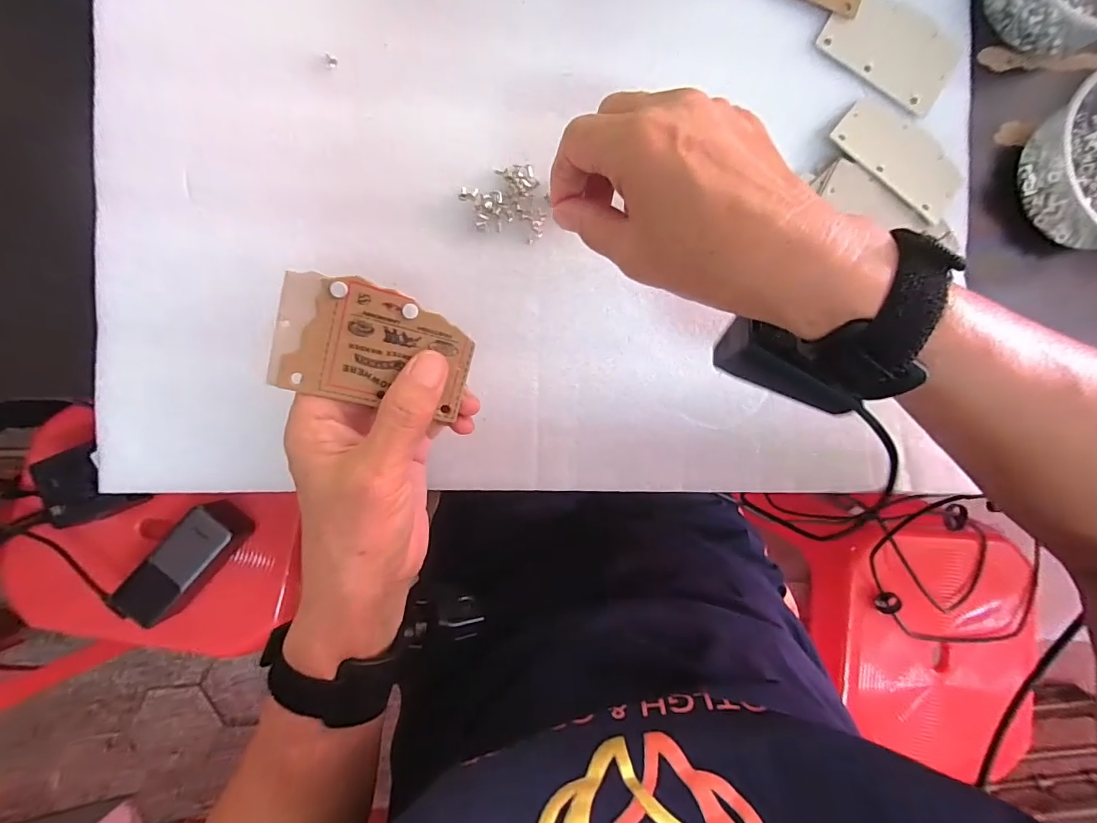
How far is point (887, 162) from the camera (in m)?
0.295
